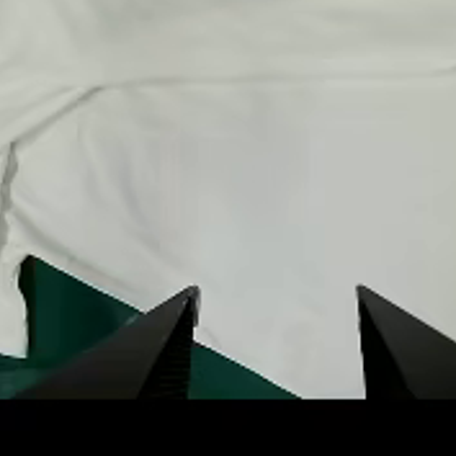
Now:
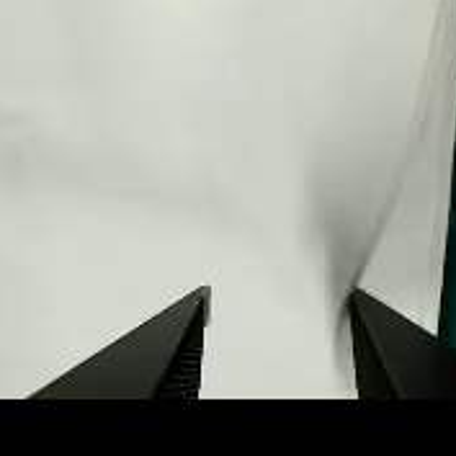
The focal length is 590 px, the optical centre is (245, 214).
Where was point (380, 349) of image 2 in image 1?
on the gripper
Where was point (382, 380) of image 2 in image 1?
on the gripper
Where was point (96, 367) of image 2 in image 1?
on the gripper
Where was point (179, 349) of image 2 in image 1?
on the gripper
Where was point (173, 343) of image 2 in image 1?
on the gripper
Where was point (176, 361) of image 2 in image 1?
on the gripper
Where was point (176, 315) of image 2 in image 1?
on the gripper
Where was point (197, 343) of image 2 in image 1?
on the gripper
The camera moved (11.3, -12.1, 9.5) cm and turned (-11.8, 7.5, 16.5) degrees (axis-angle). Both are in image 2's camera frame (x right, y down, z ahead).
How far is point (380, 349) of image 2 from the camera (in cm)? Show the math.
Match in image 1: it moves with the camera, so can't triangulate
Depth ≈ 13.7 cm
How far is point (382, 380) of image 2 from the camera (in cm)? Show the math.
Match in image 1: it moves with the camera, so can't triangulate
Depth ≈ 13.8 cm
